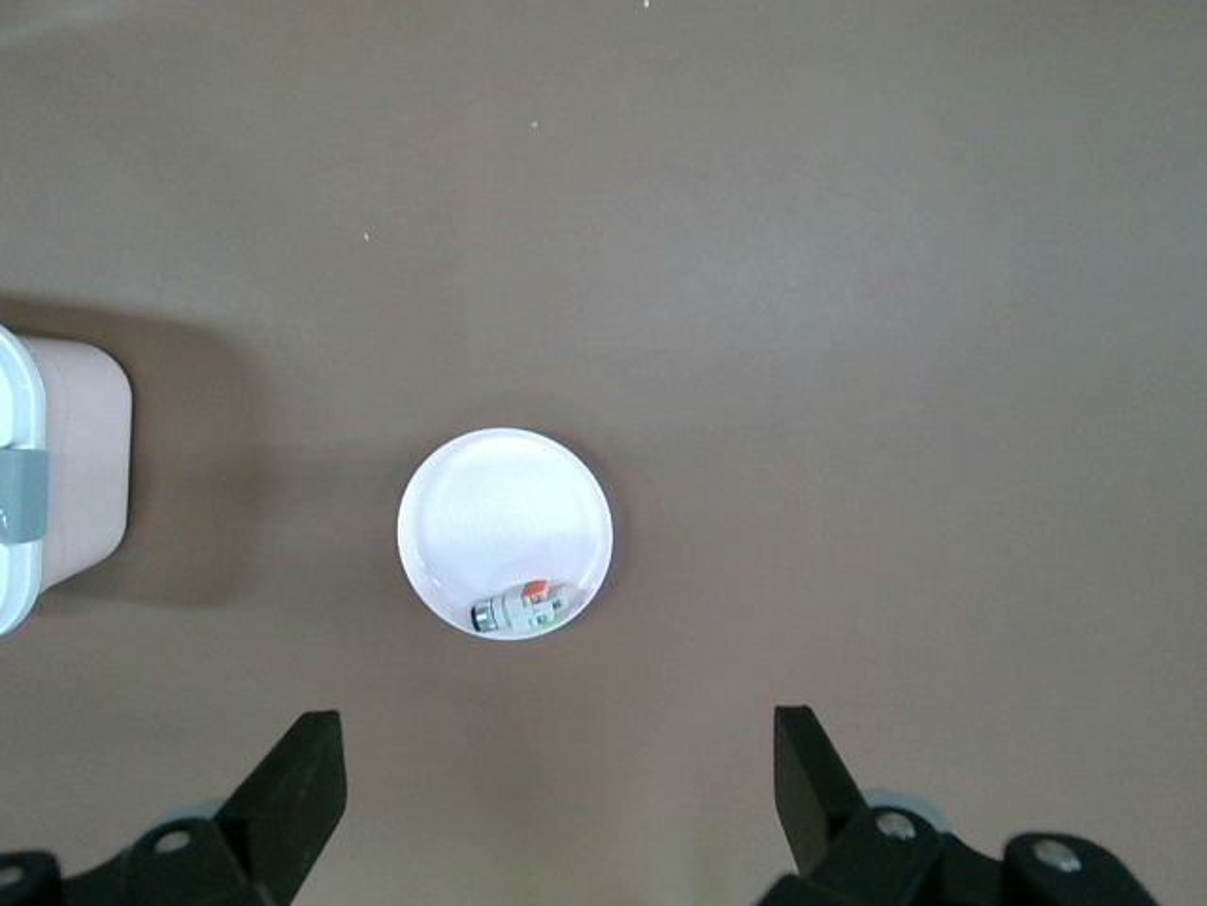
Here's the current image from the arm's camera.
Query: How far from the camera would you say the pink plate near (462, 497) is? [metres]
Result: 0.632
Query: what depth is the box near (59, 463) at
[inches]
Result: 20.9
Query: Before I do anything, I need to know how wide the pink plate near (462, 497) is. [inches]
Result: 7.3
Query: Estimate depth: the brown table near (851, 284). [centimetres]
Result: 60.0
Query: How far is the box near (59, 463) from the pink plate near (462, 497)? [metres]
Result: 0.297
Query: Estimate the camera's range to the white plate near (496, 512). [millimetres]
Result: 634
